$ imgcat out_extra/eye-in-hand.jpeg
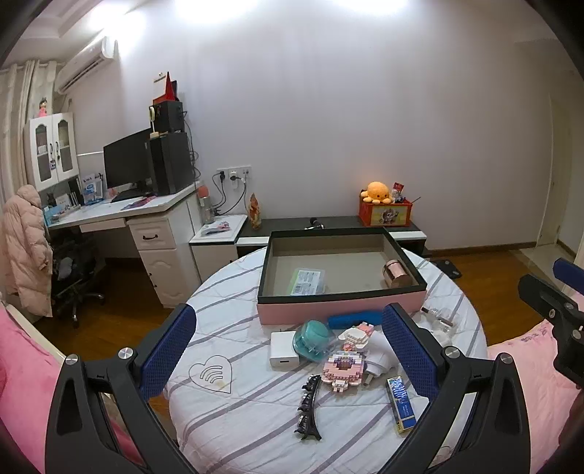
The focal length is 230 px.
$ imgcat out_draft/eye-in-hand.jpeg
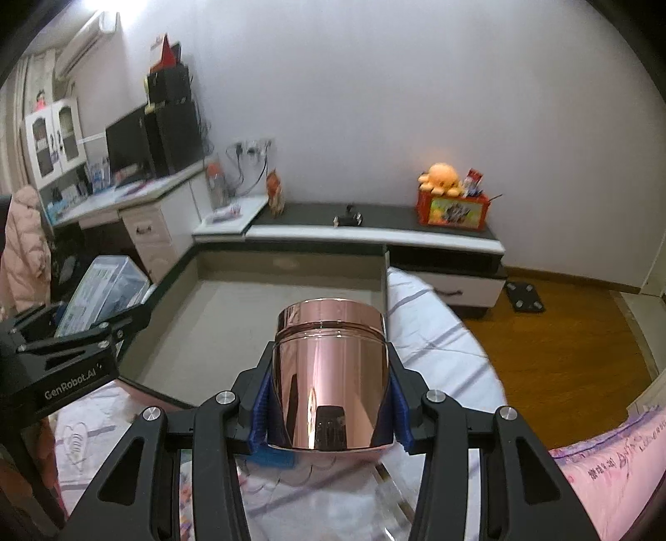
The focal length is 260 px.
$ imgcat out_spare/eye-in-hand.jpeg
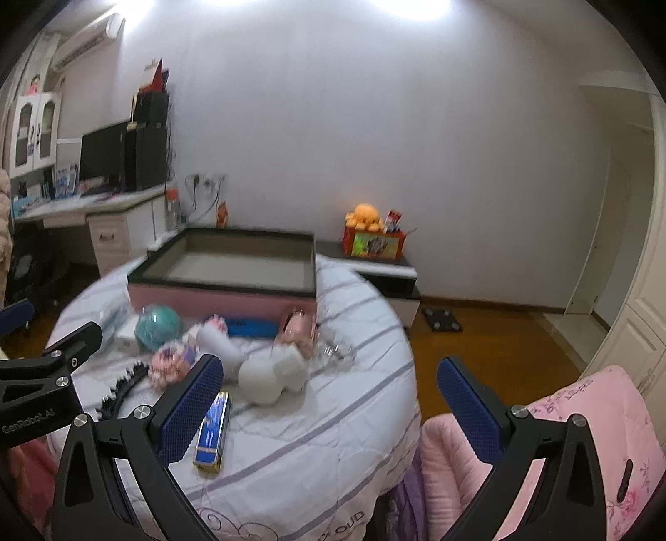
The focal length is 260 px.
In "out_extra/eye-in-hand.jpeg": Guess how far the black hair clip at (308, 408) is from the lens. roughly 8.2 in
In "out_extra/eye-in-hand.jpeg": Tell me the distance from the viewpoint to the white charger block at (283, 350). roughly 11.0 in
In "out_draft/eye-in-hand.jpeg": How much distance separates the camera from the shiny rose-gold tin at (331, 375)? roughly 3.1 in
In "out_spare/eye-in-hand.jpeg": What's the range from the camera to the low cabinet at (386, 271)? roughly 50.8 in
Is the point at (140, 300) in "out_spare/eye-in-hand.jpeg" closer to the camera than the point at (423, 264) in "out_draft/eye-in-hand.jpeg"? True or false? true
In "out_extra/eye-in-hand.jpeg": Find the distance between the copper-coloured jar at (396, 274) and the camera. roughly 14.7 in
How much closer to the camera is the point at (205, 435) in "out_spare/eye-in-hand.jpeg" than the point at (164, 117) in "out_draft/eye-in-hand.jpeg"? 25.2 in
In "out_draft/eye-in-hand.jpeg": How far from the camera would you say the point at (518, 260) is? roughly 51.6 in
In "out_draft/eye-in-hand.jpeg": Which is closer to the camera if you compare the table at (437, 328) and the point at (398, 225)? the table at (437, 328)
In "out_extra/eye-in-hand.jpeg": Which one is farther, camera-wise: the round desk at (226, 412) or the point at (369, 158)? the point at (369, 158)
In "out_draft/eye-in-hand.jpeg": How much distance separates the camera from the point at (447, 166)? roughly 37.3 in
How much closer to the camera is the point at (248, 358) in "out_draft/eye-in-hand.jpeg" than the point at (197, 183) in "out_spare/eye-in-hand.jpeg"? 42.2 in
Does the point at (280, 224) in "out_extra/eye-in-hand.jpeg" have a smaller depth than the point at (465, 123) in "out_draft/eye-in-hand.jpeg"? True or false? false
